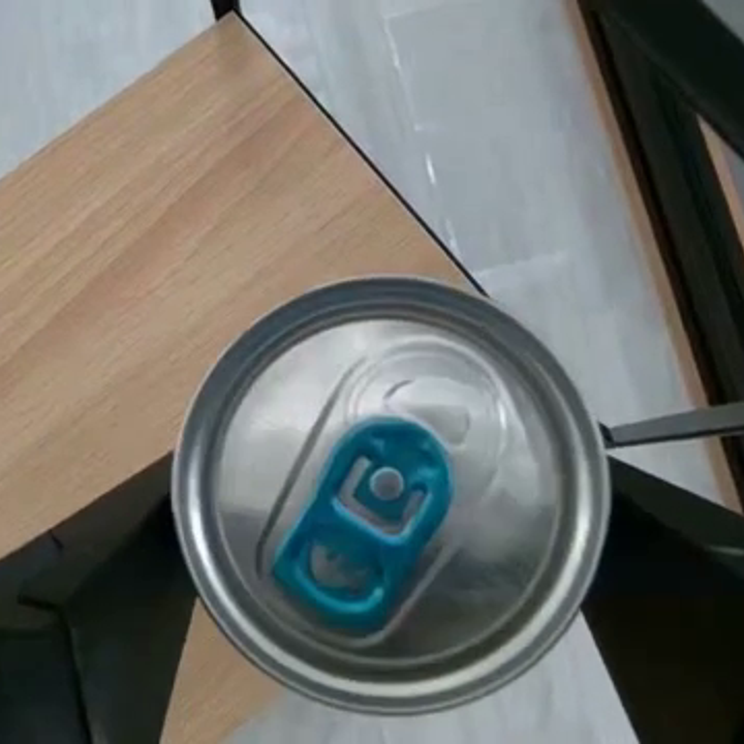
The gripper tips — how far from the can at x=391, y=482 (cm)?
Approx. 3.0 centimeters.

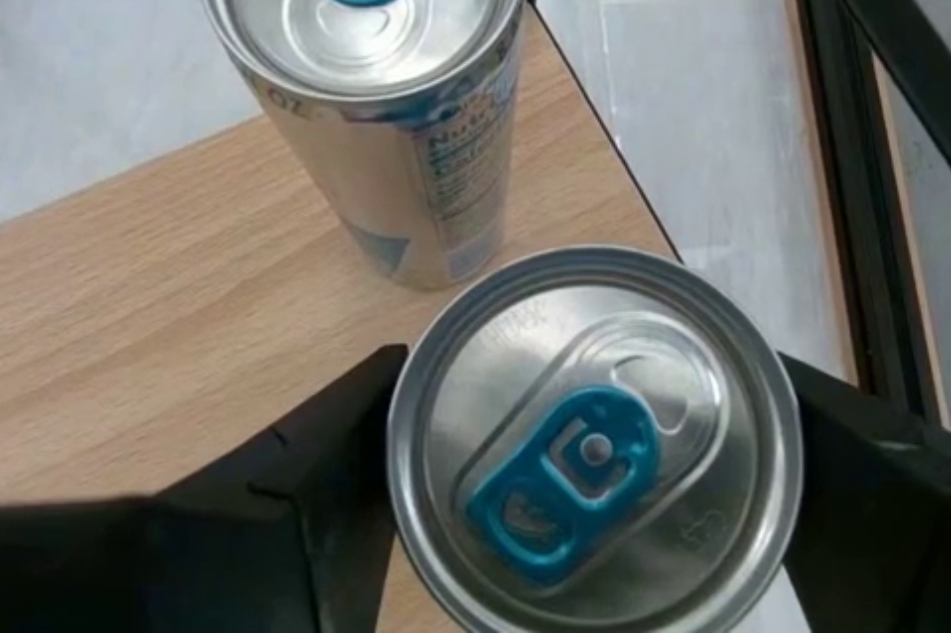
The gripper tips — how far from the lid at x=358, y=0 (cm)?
Approx. 7.2 centimeters.

